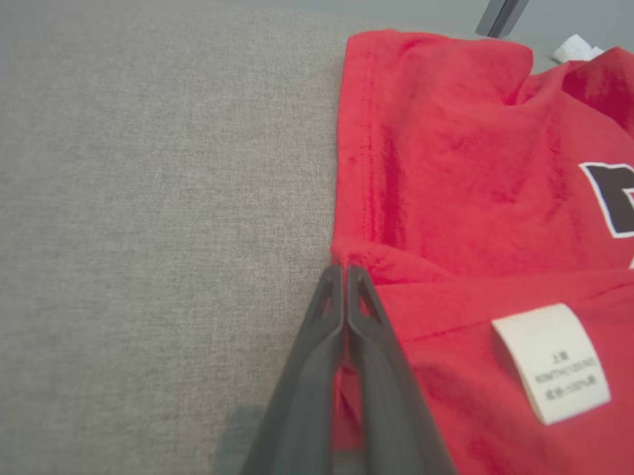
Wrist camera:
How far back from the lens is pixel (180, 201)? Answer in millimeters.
It's roughly 134 mm from the lens.
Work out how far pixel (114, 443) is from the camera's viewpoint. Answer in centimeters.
Close to 9.2 cm.
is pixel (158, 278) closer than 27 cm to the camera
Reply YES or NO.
YES
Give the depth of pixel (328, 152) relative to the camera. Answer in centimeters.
It's about 15.6 cm away.
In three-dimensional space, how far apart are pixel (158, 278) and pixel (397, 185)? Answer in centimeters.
Looks like 9.9 cm.
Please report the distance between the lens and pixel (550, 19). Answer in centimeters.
51.4 cm or so.
